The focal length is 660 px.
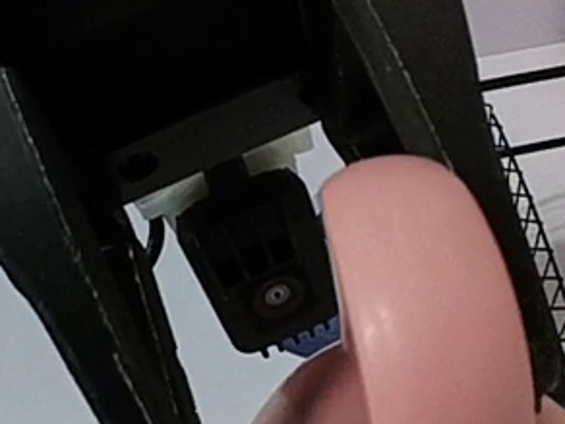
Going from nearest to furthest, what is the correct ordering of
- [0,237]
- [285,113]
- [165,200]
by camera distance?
[0,237] → [285,113] → [165,200]

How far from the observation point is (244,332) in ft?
0.626

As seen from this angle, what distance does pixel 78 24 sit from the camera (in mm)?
100

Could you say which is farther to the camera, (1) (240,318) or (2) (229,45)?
(1) (240,318)

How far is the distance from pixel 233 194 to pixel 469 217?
12.2cm

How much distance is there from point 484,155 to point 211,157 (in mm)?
68

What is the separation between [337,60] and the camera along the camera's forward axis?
4.31 inches

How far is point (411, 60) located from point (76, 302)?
5.3 cm

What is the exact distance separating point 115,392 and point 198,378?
23.65 inches

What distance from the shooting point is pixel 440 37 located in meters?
0.085

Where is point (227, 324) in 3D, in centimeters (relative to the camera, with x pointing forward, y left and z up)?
(18.9, 1.6, -3.2)

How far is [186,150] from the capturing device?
134 mm

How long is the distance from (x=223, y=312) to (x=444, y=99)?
0.118 metres

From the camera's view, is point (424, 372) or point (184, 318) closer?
point (424, 372)

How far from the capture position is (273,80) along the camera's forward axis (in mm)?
130

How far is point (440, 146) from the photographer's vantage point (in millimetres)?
83

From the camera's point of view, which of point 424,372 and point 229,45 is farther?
point 229,45

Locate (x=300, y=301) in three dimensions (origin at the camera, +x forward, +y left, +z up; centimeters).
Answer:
(19.1, -0.5, -2.6)

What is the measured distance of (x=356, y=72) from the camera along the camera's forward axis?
0.360ft

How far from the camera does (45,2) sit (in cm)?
9.4

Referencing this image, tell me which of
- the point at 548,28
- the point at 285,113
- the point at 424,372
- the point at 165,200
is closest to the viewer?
the point at 424,372

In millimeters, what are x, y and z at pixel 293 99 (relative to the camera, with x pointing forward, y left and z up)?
(134, -2, 23)
